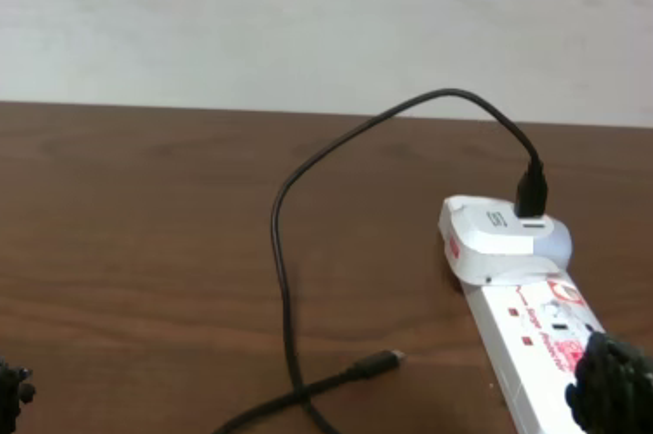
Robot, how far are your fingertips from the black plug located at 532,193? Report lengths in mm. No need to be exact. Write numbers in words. Two hundred eighty-seven millimetres
